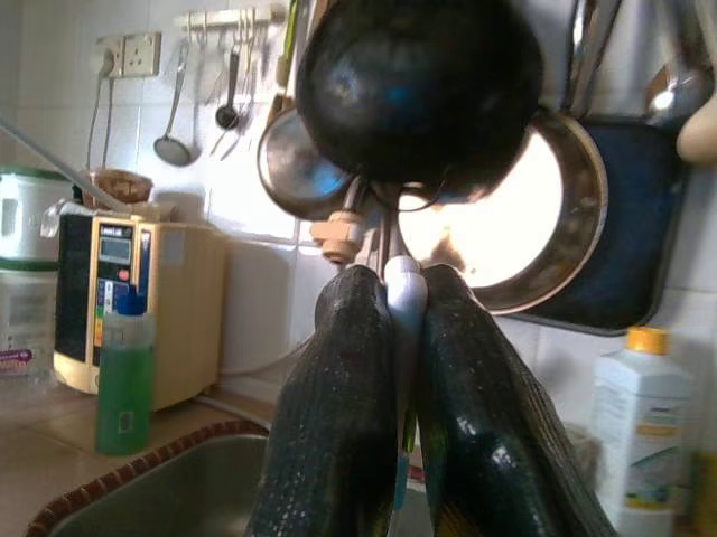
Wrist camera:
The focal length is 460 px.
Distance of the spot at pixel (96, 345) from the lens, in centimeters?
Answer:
Approximately 66.3 cm
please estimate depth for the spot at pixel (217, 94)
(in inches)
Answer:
Approximately 31.2 in
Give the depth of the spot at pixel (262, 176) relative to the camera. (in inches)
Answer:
Approximately 24.5 in
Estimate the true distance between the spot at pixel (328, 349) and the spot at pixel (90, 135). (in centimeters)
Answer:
Approximately 103.5 cm
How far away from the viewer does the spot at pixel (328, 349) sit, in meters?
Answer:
Approximately 0.066 m
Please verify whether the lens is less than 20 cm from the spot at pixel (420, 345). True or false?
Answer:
True
